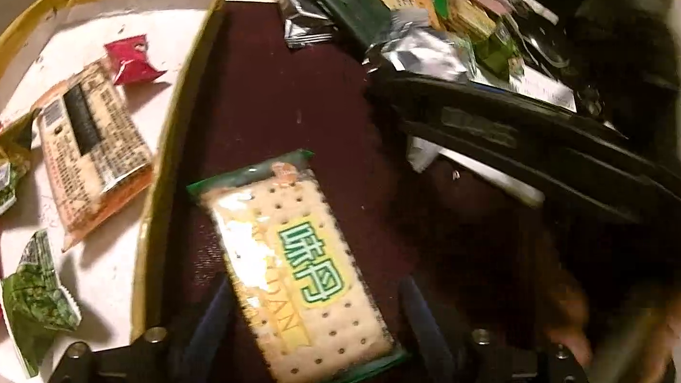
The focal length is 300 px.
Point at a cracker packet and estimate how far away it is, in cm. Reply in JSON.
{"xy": [314, 317], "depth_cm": 11.6}
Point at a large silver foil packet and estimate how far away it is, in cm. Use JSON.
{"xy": [305, 23], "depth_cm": 18.2}
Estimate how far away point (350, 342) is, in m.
0.115
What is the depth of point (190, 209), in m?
0.129
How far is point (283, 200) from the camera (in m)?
0.134
